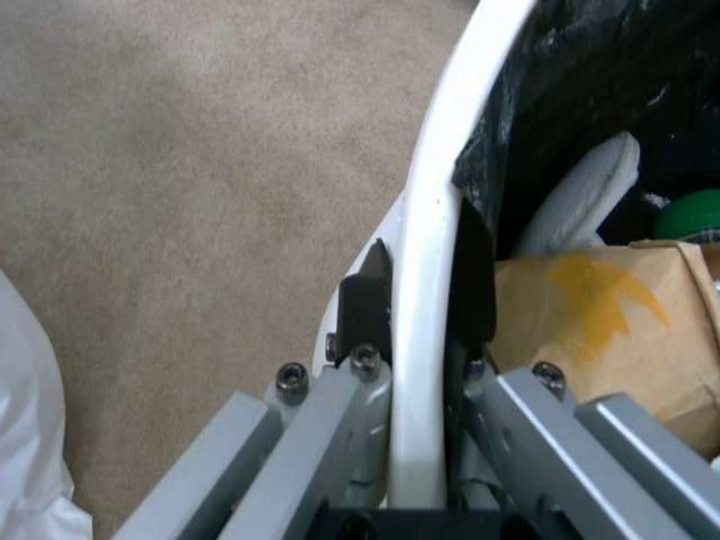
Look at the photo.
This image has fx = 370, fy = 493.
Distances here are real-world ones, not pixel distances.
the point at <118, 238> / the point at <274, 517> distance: 557 millimetres.
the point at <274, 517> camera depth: 62 millimetres.
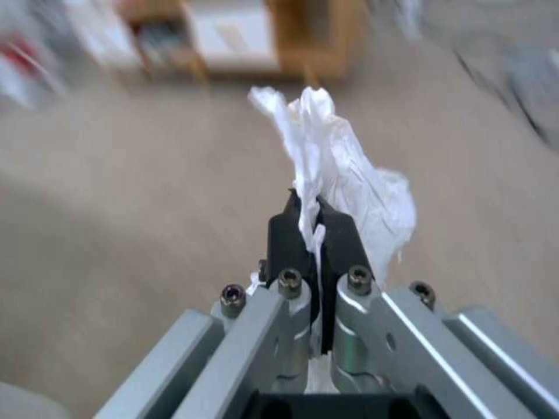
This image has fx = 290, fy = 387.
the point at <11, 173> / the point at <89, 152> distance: 408 millimetres.
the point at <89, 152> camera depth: 1446 millimetres.
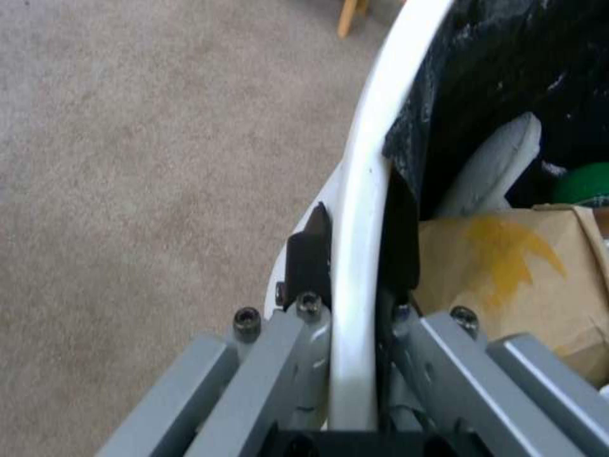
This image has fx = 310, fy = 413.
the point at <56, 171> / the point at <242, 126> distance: 336 millimetres.
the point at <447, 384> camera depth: 78 millimetres.
